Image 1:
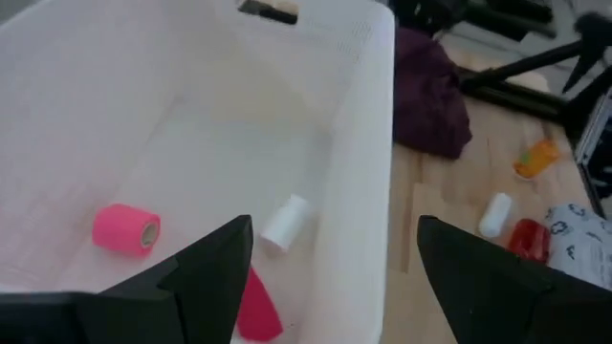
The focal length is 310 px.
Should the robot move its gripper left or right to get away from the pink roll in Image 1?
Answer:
Right
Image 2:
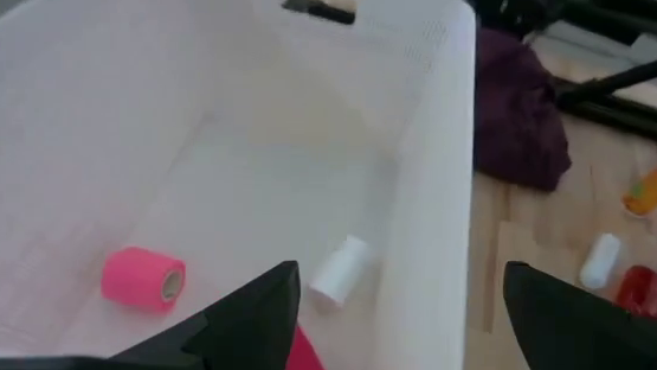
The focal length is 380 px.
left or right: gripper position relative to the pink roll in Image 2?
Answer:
Right
